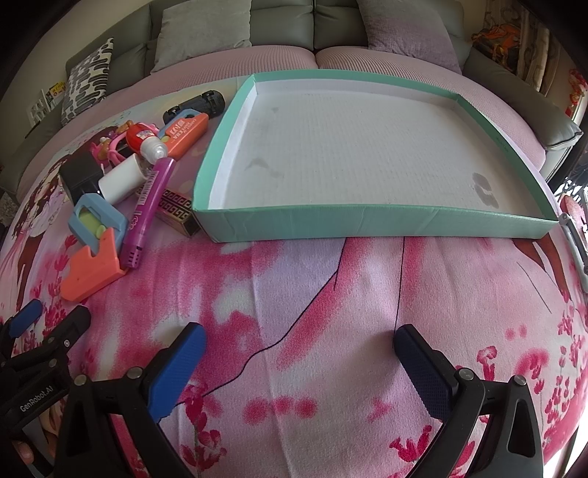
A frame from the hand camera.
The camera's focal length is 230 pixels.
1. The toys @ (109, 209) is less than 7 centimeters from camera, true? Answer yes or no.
no
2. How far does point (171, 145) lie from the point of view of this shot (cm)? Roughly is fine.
17 centimeters
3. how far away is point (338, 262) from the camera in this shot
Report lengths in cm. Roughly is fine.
12 centimeters
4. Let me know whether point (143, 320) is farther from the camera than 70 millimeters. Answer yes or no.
yes
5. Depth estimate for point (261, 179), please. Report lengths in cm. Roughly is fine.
15 centimeters
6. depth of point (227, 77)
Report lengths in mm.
340 millimeters
